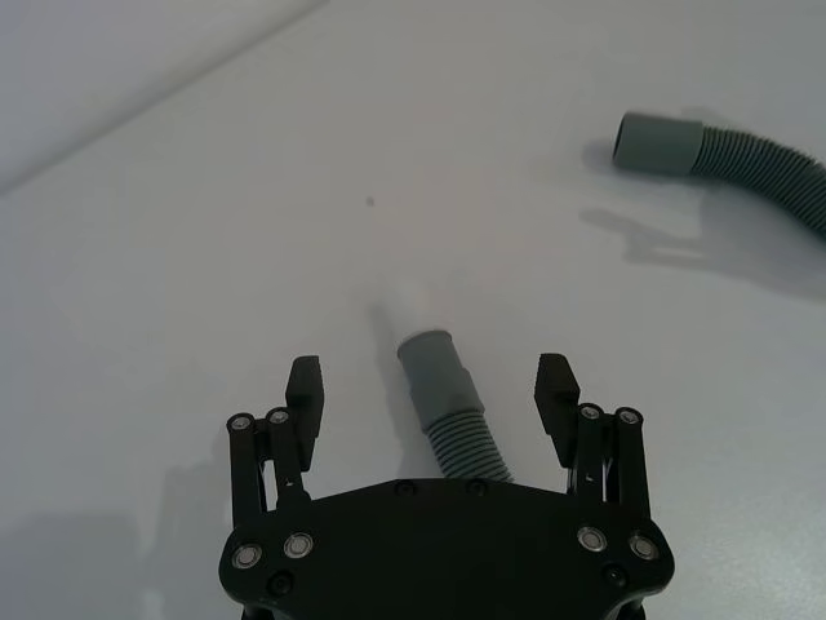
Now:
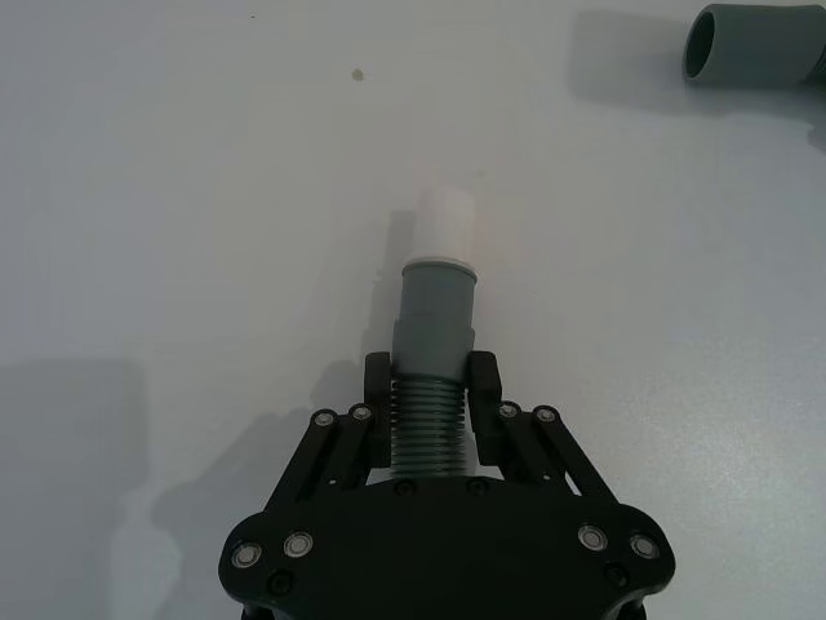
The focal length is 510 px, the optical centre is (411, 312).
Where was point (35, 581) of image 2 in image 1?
[109, 581]
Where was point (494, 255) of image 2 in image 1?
[474, 329]
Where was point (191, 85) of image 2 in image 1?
[247, 213]
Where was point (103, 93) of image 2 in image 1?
[185, 220]
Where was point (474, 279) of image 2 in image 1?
[455, 345]
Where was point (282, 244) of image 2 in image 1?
[310, 324]
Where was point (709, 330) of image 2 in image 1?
[654, 386]
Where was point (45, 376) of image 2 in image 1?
[128, 422]
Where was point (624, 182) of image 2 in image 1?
[577, 273]
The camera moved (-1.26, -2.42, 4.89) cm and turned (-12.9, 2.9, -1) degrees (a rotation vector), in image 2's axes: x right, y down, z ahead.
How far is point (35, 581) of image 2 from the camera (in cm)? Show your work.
Match in image 1: (109, 581)
Lens distortion: small
With the camera's turn undone = (109, 581) rotated by (12.9, -2.9, 1) degrees = (98, 448)
Disparity in y = 448 - 581 = -133 px
Pixels from centre = 448 - 312 = 136 px
Depth = (focal length × move down - pixels from centre × move ahead) / disparity = (510 × (-2.42) - 136 × 4.89) / (-133) = (-1234.2 - 665.04) / (-133) = -1899.24 / (-133) = 14.3 cm
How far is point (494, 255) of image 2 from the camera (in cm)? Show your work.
Match in image 1: (474, 329)
Lens distortion: small
With the camera's turn undone = (474, 329) rotated by (12.9, -2.9, 1) degrees = (449, 214)
Disparity in x = 449 - 494 = -45 px
Pixels from centre = 449 - 411 = 38 px
Depth = (focal length × move right - pixels from centre × move ahead) / disparity = (510 × (-1.26) - 38 × 4.89) / (-45) = (-642.6 - 185.82) / (-45) = -828.42 / (-45) = 18.4 cm
